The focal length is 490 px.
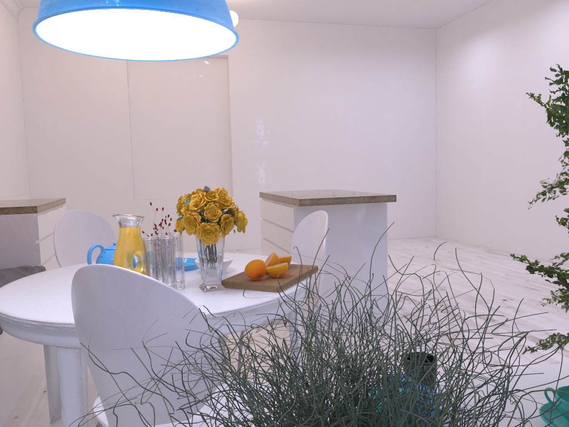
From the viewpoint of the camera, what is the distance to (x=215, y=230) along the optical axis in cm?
157

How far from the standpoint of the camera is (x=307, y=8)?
5868 mm

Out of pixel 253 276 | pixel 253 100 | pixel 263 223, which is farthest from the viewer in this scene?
pixel 253 100

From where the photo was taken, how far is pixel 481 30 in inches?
236

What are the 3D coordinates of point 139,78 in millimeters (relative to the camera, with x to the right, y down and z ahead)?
(-1787, -1664, 6083)

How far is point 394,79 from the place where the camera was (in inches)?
268

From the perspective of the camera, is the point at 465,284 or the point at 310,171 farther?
the point at 310,171

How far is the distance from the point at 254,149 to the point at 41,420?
15.3 feet

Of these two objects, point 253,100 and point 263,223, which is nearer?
point 263,223

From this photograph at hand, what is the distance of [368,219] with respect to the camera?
3282 mm

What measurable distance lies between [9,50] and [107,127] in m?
1.25

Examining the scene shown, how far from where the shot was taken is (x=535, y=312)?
338cm

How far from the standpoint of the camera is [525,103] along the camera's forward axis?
17.6 feet

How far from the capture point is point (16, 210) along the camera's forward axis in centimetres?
300

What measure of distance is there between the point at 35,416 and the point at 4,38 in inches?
170

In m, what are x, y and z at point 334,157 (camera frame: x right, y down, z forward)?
(0.68, -0.76, 6.68)

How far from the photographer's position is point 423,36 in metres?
6.87

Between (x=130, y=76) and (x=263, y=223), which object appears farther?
(x=130, y=76)

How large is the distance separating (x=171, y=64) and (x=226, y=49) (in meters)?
4.94

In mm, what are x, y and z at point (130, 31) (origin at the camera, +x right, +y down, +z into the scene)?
(-518, -610, 1656)

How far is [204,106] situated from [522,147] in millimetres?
3804

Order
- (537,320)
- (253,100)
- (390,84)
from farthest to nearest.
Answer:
(390,84) → (253,100) → (537,320)

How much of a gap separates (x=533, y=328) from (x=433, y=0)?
4.16m
